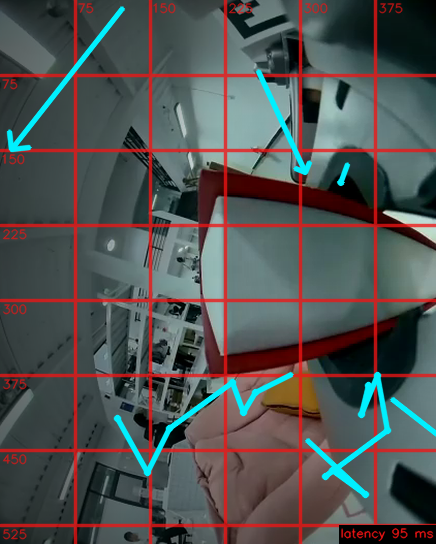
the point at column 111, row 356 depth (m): 1.69
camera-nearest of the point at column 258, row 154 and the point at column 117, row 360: point at column 117, row 360
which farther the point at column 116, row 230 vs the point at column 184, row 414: point at column 116, row 230
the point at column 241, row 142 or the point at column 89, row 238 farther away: point at column 241, row 142
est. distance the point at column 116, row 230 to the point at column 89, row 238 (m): 5.92
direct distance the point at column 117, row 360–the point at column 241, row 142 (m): 5.89
